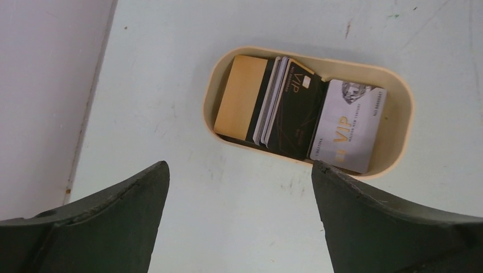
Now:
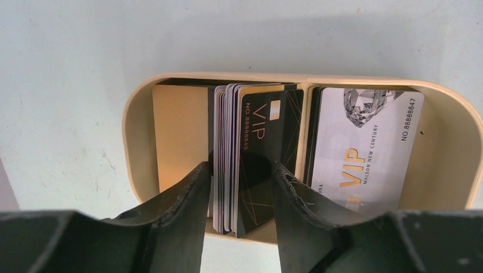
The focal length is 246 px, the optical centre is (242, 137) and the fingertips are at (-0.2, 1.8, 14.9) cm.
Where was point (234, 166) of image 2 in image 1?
[276, 102]
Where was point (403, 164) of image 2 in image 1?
[373, 131]
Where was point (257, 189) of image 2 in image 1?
[286, 123]
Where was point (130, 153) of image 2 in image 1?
[207, 94]
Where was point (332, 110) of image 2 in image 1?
[334, 91]
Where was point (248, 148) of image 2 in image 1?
[286, 94]
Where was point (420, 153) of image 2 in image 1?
[385, 129]
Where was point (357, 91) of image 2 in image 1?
[350, 83]
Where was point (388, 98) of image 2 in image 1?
[367, 89]
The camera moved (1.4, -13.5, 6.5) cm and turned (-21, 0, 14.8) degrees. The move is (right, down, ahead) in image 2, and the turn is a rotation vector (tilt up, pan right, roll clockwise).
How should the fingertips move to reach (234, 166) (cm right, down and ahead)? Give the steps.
Same point in image 1: (276, 102)
Lens distortion: small
Corrected for the turn = (276, 102) rotated by (21, 0, -14.8) degrees = (256, -8)
Disparity in y = -8 − 166 = -174 px
Pixels from centre = -8 − 137 = -145 px
Depth = (focal length × move down − pixels from centre × move ahead) / disparity = (246 × (-13.5) − (-145) × 6.5) / (-174) = (-3321 − (-942.5)) / (-174) = -2378.5 / (-174) = 13.7 cm
Right of the camera = (x − centre x) × depth / focal length = (234 − 242) × 13.7 / 246 = -0.4 cm
Down from the camera = (y − centre y) × depth / focal length = (166 − 137) × 13.7 / 246 = 1.6 cm
Offset = (right, down, depth) − fingertips = (-0.4, 1.6, 13.7) − (-0.2, 1.8, 14.9) = (-0.2, -0.2, -1.2) cm
Between the fingers? maybe
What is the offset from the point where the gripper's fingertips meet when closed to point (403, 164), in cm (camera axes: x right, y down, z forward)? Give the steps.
Same point in image 1: (373, 131)
Lens distortion: small
Corrected for the turn = (373, 131) rotated by (21, 0, -14.8) degrees = (368, -2)
Disparity in y = -2 − 164 = -166 px
Pixels from centre = -2 − 137 = -139 px
Depth = (focal length × move down − pixels from centre × move ahead) / disparity = (246 × (-13.5) − (-139) × 6.5) / (-166) = (-3321 − (-903.5)) / (-166) = -2417.5 / (-166) = 14.6 cm
Right of the camera = (x − centre x) × depth / focal length = (403 − 242) × 14.6 / 246 = 9.6 cm
Down from the camera = (y − centre y) × depth / focal length = (164 − 137) × 14.6 / 246 = 1.6 cm
Offset = (right, down, depth) − fingertips = (9.6, 1.6, 14.6) − (-0.2, 1.8, 14.9) = (9.8, -0.2, -0.3) cm
Between the fingers? no
